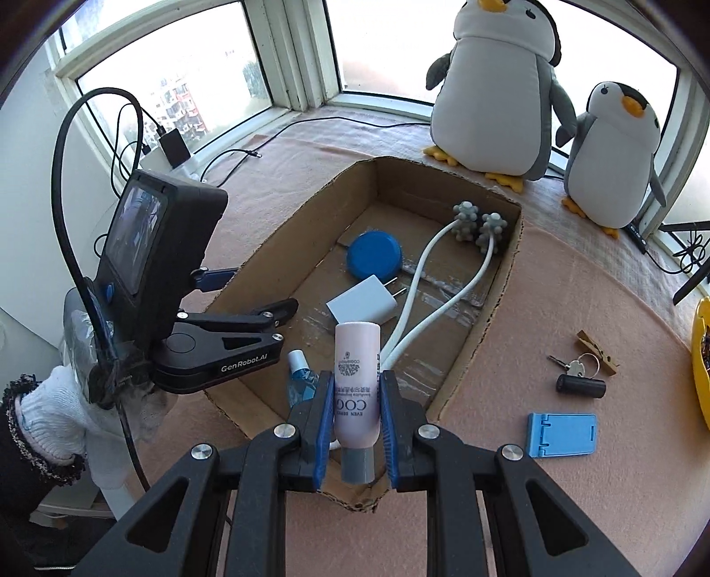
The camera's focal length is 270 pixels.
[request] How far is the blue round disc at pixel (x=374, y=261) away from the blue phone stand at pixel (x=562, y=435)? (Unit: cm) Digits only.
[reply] 22.3
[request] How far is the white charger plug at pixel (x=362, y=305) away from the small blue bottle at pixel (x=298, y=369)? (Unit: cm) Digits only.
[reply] 6.8
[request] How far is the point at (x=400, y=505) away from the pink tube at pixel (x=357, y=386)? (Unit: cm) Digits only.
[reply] 12.5
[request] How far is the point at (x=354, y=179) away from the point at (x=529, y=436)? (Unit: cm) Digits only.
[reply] 28.0
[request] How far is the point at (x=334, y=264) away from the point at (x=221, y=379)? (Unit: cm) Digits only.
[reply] 16.0
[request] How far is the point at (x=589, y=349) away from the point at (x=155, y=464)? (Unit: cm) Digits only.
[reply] 42.5
